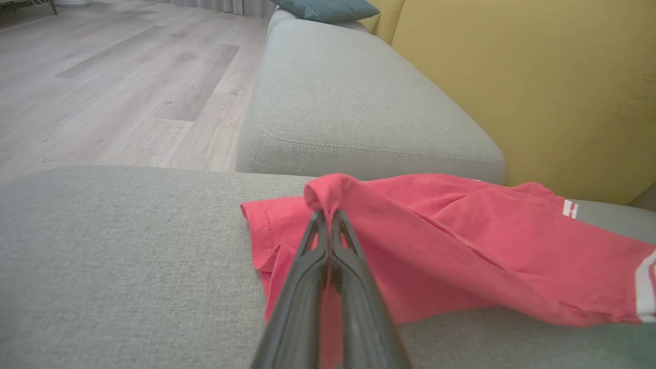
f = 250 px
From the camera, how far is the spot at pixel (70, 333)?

approximately 141 mm

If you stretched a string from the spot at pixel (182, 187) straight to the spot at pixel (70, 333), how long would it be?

approximately 147 mm

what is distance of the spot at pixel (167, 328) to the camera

approximately 152 mm

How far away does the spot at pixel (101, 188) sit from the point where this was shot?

approximately 236 mm

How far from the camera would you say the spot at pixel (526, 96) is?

approximately 541 mm

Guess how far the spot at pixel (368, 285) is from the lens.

approximately 68 mm

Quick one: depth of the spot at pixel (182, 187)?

approximately 255 mm

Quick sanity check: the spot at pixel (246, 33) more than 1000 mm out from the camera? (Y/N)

Y

